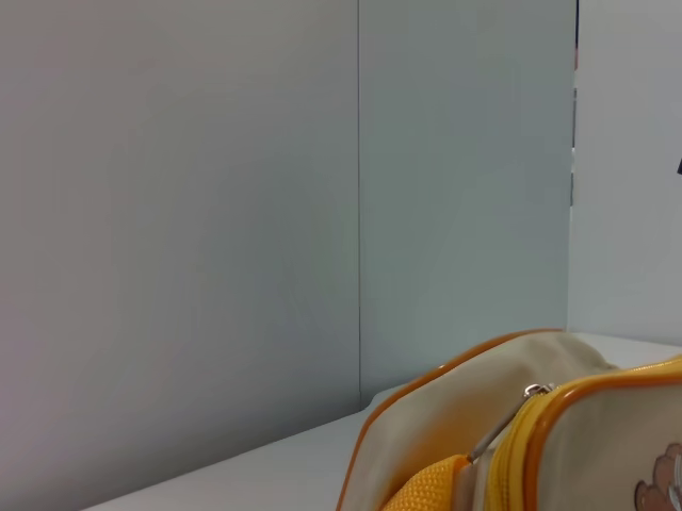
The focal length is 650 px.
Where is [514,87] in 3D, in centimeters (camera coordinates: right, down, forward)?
(21.6, -20.6, 78.5)

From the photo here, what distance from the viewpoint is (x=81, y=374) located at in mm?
468

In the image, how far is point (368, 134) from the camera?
2.068 ft

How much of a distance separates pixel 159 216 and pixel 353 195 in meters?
0.202

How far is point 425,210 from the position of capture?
2.292ft

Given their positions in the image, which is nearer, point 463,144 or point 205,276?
point 205,276

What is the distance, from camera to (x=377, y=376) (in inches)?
26.51

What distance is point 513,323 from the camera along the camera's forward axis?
2.724 ft

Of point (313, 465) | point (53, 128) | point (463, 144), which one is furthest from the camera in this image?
point (463, 144)

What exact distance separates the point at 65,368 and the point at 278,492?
0.177m

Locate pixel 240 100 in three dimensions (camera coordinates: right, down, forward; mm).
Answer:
(-76, -129, 529)

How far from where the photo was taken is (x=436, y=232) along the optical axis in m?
0.714

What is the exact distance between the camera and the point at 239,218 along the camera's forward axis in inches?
21.32

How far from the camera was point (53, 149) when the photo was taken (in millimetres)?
439

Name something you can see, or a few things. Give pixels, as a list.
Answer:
- zipper (537, 393)

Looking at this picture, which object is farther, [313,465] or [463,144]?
[463,144]

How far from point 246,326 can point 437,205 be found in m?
0.269

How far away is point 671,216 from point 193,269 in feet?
2.003
